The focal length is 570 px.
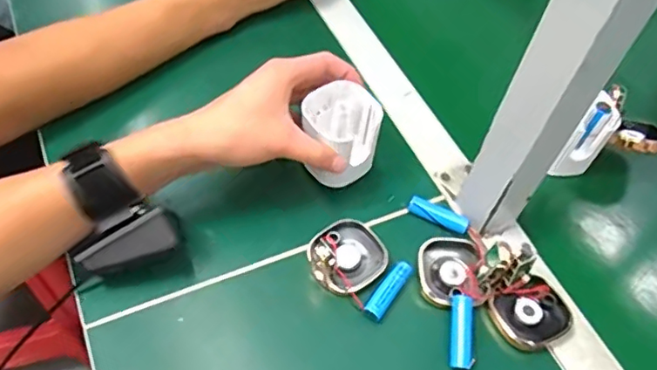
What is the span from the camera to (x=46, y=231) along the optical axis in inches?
14.71

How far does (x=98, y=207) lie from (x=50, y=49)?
0.165 metres

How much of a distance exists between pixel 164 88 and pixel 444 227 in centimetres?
30.2

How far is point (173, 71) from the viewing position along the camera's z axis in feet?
1.829

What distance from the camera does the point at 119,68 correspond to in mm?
514

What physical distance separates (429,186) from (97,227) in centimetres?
26.5

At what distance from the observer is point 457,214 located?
1.519 feet

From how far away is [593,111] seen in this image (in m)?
0.489

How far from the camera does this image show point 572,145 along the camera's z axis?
49.8 cm

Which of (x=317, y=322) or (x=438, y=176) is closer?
(x=317, y=322)

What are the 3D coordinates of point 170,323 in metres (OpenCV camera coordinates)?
(-0.111, 0.097, 0.400)

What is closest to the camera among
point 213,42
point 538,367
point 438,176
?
point 538,367

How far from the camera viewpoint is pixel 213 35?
1.868 ft

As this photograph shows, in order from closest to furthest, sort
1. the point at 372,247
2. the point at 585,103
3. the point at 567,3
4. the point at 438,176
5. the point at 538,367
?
the point at 567,3, the point at 585,103, the point at 538,367, the point at 372,247, the point at 438,176

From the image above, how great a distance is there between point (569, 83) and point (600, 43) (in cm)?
2.9

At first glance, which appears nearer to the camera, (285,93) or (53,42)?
(285,93)

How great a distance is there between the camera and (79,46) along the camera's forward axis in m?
0.471

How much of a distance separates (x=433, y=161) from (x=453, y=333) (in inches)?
6.37

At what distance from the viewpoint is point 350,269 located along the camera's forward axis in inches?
16.93

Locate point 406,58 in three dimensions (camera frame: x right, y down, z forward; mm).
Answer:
(141, -228, 1025)

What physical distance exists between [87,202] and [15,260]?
0.058m

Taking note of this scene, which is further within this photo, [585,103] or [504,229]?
[504,229]

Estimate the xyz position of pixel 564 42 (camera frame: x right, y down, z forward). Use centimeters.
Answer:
(13.2, -8.0, 31.8)
